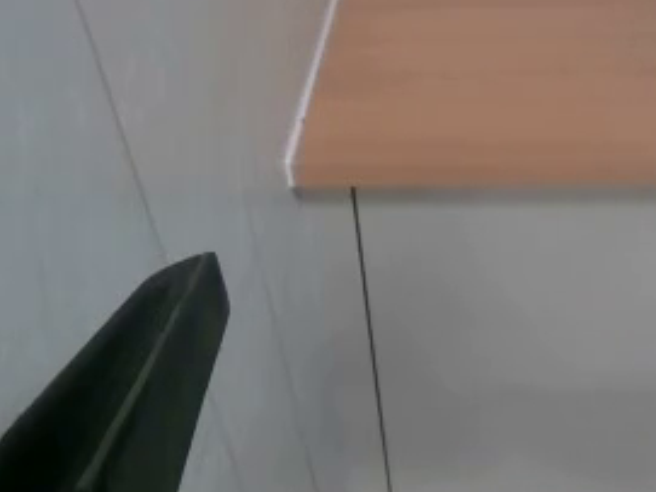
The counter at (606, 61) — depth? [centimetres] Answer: 54 centimetres
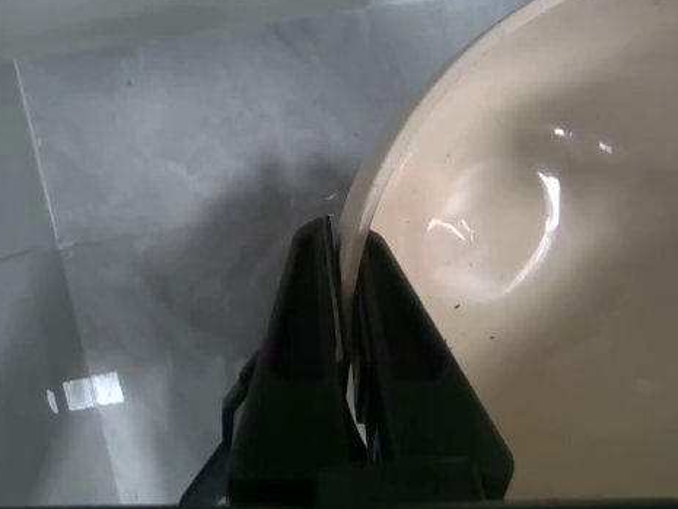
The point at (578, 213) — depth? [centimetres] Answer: 16 centimetres
